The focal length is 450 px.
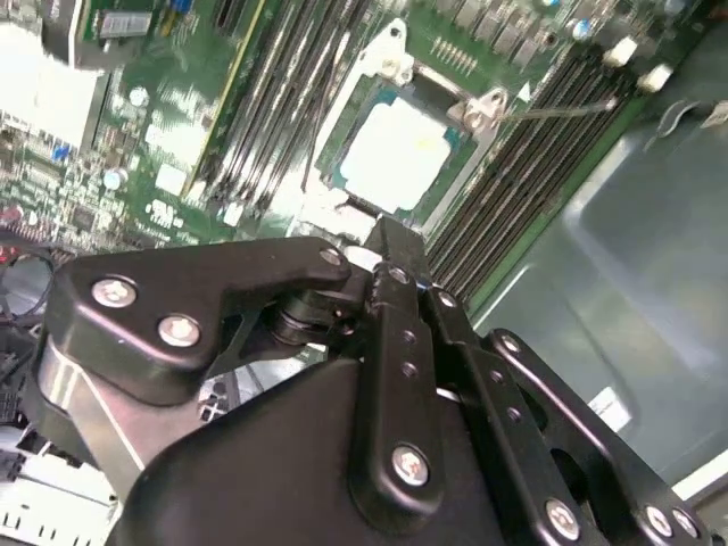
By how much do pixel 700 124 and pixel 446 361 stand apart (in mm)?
164

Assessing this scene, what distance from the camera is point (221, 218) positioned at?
247mm

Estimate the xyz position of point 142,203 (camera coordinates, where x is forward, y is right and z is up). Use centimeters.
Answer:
(24.3, -11.9, 3.6)

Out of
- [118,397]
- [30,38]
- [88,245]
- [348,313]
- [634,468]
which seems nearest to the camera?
[118,397]

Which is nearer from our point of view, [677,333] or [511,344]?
[511,344]

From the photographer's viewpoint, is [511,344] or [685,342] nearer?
[511,344]

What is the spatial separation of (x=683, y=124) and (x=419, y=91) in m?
0.116

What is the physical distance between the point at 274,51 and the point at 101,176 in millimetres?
115

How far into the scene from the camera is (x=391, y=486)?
0.060 meters

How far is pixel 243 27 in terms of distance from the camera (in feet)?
0.659

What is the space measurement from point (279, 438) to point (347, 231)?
0.186 m

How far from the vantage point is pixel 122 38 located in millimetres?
168

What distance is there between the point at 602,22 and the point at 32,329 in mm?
332

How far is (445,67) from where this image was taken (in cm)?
20.8

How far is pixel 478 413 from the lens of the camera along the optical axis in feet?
0.288

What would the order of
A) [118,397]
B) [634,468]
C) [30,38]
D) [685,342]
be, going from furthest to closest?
[30,38] → [685,342] → [634,468] → [118,397]

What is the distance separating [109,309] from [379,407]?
0.147 ft

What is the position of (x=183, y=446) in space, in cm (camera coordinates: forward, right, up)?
(6.0, -2.4, -2.4)

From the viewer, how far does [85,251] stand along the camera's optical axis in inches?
10.17

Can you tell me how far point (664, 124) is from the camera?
0.199 metres

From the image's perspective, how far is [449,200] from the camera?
0.235m

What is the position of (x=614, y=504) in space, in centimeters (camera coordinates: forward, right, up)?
(8.7, 4.9, -4.6)

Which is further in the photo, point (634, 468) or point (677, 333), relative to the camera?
point (677, 333)
